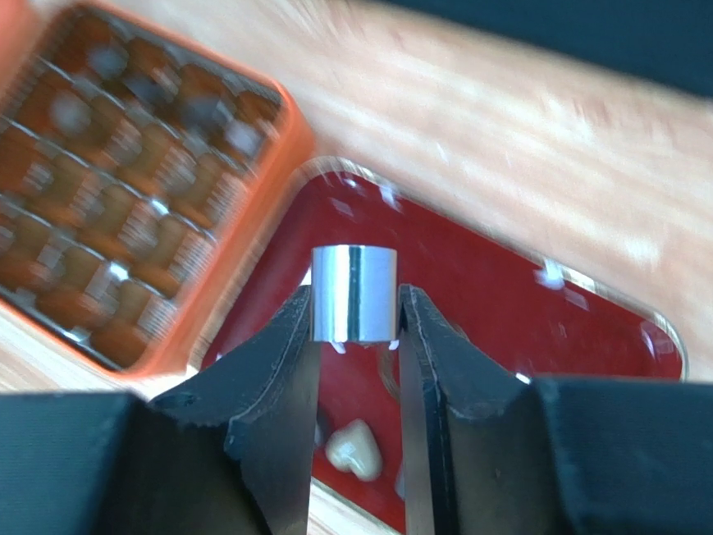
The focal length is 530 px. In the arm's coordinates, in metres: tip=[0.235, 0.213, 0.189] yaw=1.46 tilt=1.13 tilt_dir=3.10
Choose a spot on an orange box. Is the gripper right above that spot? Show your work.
Orange box: at (91, 150)
Spot straight below the gripper: (354, 298)
Error right in the picture ~ -0.191 m
Error up in the picture ~ 0.117 m
Picture right, in the arm's axes = (cos(yaw), sin(yaw)) = (cos(1.46), sin(1.46)) = (0.111, 0.994)
Picture up, in the arm's axes = (-sin(yaw), cos(yaw)) = (-0.994, 0.111)
Move = error right * picture right + error up * picture up = -0.191 * (0.111, 0.994) + 0.117 * (-0.994, 0.111) = (-0.137, -0.177) m
New position = tip + move = (0.235, 0.213) + (-0.137, -0.177) = (0.098, 0.036) m
Length of the move = sqrt((-0.137)**2 + (-0.177)**2) = 0.224 m
Lined up (within 0.02 m)? 0.224 >= 0.02, so no
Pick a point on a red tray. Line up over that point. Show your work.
Red tray: at (547, 331)
Spot straight below the gripper: (354, 298)
Error right in the picture ~ 0.085 m
Error up in the picture ~ 0.001 m
Picture right, in the arm's axes = (cos(yaw), sin(yaw)) = (cos(1.46), sin(1.46)) = (0.111, 0.994)
Picture up, in the arm's axes = (-sin(yaw), cos(yaw)) = (-0.994, 0.111)
Move = error right * picture right + error up * picture up = 0.085 * (0.111, 0.994) + 0.001 * (-0.994, 0.111) = (0.008, 0.085) m
New position = tip + move = (0.235, 0.213) + (0.008, 0.085) = (0.243, 0.298) m
Length of the move = sqrt(0.008**2 + 0.085**2) = 0.085 m
Lined up already (within 0.02 m)? 0.085 >= 0.02, so no
